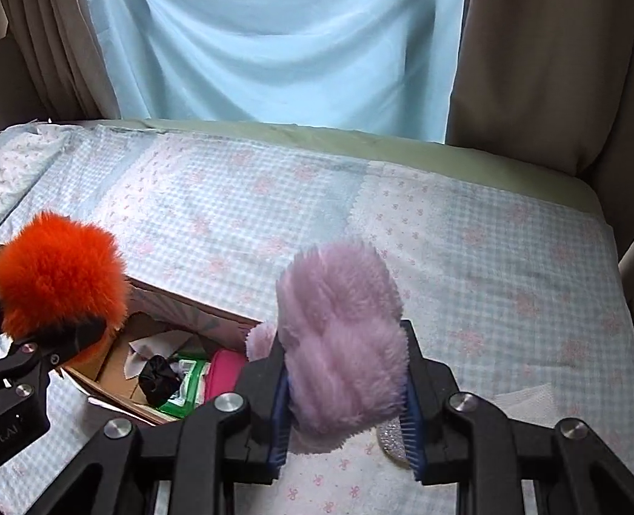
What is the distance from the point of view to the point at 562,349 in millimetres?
460

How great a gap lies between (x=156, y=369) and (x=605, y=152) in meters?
0.959

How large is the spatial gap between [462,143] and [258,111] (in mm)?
665

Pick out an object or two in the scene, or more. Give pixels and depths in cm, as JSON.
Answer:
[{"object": "lilac fluffy cloth", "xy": [341, 339], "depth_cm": 9.3}, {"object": "checked light-blue quilt", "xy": [492, 248], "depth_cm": 59.3}, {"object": "blue sheet", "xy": [280, 5], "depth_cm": 83.7}, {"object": "orange plush", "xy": [59, 275], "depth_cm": 12.9}, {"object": "cardboard box", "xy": [111, 368], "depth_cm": 51.2}]

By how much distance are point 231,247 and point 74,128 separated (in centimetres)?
87.8

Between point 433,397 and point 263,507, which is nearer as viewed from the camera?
point 433,397

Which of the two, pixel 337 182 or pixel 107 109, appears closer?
pixel 337 182

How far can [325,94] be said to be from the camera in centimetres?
102.8

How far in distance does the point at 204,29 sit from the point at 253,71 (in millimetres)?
215

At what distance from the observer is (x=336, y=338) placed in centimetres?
9.3

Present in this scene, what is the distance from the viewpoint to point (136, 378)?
19.79 inches

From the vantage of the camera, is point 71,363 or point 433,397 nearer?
point 433,397

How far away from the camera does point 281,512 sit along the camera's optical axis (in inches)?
14.97

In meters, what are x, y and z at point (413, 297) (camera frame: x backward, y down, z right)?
(-0.558, 0.062, 0.148)

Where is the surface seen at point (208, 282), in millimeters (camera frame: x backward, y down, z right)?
(-615, 44, -184)

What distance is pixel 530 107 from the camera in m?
0.636

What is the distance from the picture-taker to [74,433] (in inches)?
17.49

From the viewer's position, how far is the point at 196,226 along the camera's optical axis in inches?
27.55
